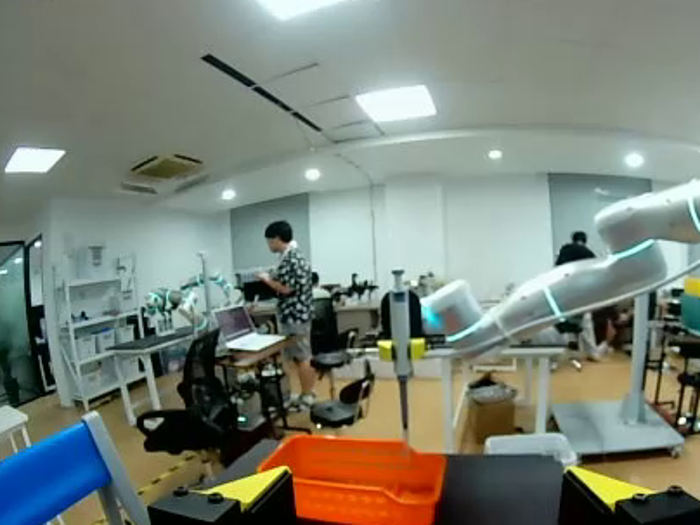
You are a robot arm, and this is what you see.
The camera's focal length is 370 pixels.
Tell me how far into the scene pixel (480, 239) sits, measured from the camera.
I'd estimate 500.8 centimetres.
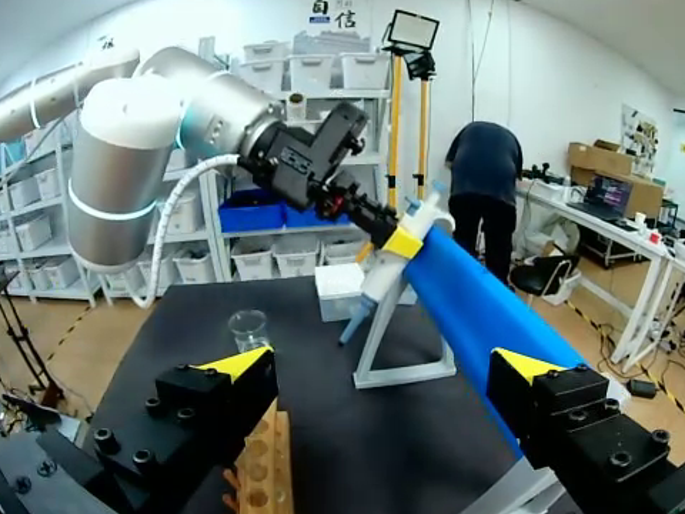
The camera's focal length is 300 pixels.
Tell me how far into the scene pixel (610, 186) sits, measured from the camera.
I'd estimate 133.8 centimetres.
